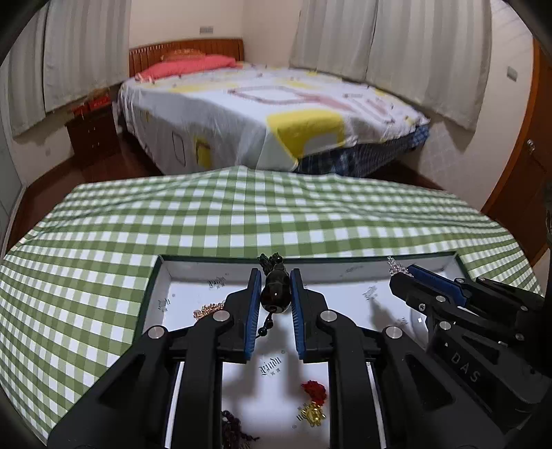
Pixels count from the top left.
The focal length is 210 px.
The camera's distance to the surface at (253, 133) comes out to 0.342 m.
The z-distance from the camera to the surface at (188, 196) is 0.268 m.
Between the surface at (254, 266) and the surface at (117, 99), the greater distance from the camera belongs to the surface at (117, 99).
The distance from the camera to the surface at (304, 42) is 1.351 m.
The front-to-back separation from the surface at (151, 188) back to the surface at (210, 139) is 0.128 m.
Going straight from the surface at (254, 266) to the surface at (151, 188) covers 0.255 m.
